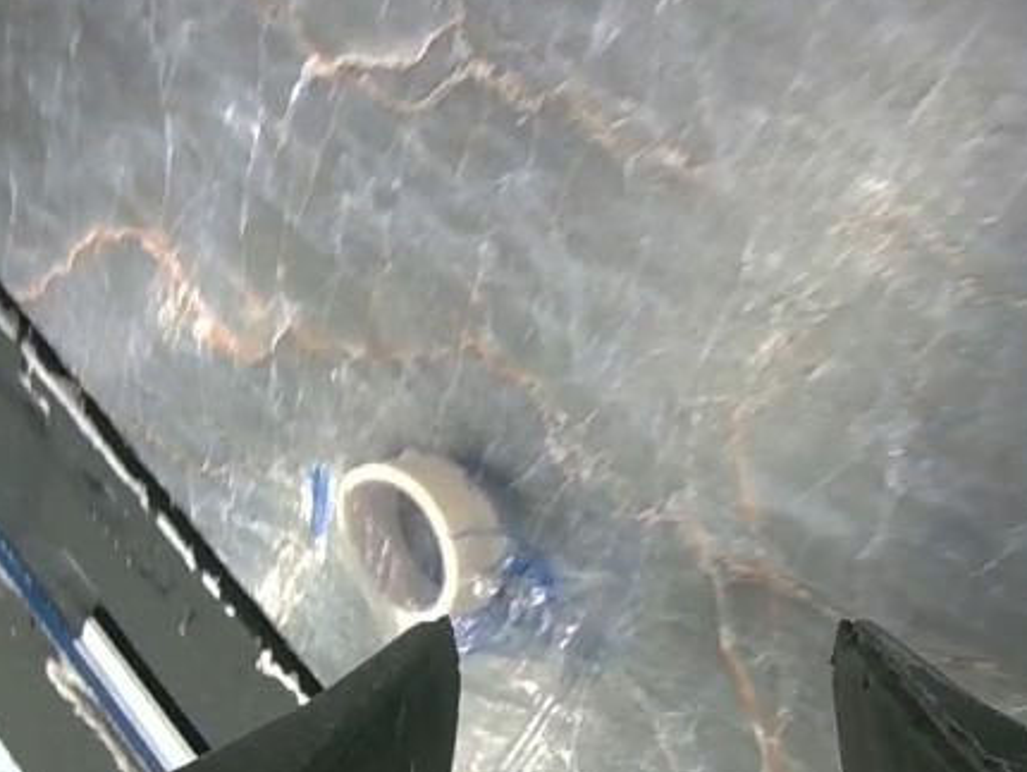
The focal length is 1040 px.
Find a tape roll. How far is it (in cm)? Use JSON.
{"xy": [416, 527], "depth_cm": 20.9}
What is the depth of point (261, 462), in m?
0.231
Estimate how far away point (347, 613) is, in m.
0.226
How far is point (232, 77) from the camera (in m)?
0.214
